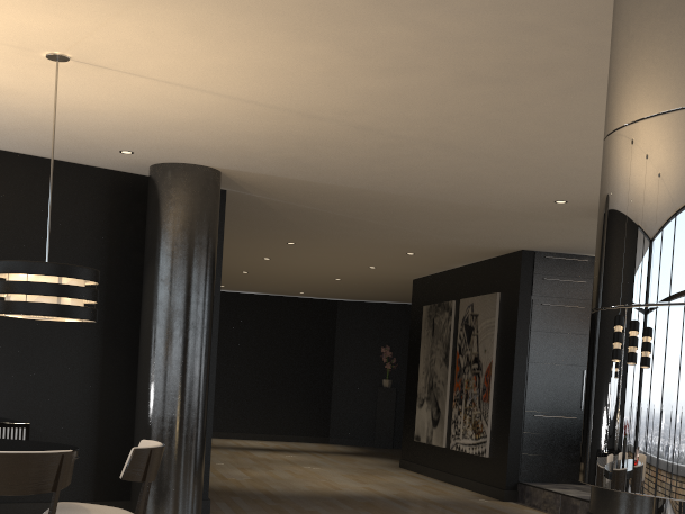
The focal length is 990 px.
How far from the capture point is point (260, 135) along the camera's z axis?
656 cm

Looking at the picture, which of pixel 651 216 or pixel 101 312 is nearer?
pixel 651 216

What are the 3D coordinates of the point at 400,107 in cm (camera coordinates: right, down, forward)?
(32, -82, 577)

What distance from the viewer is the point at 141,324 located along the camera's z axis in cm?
752

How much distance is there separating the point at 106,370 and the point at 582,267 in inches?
224

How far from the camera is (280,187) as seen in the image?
8247mm

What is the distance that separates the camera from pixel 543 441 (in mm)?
10825

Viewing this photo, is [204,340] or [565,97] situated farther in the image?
[204,340]

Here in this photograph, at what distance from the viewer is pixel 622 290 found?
3297mm

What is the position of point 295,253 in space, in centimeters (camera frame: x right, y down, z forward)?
(-59, -4, 1242)

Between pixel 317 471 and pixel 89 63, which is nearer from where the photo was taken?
pixel 89 63

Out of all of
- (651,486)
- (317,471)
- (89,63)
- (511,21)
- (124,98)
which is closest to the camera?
(651,486)

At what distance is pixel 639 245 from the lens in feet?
10.7

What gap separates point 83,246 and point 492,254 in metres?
5.37

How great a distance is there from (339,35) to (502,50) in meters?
0.75

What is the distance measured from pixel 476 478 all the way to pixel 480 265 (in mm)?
2533

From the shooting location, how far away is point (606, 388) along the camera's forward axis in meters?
3.30

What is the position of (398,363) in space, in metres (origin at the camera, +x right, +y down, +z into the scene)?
(1.06, 2.01, 18.72)

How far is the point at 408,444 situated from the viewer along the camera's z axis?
45.9 feet

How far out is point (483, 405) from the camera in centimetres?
1146

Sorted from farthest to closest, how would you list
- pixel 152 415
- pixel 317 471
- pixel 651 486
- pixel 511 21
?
pixel 317 471 > pixel 152 415 > pixel 511 21 > pixel 651 486

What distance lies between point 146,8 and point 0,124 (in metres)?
2.57

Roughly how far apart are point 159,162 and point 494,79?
10.3ft
